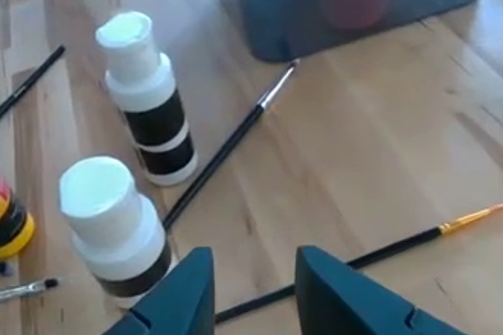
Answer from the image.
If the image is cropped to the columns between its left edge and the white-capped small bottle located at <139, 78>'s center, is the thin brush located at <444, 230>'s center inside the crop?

no

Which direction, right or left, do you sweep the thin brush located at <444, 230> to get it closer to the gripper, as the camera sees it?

left

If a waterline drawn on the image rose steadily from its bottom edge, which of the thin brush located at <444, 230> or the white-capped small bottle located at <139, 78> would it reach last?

the white-capped small bottle

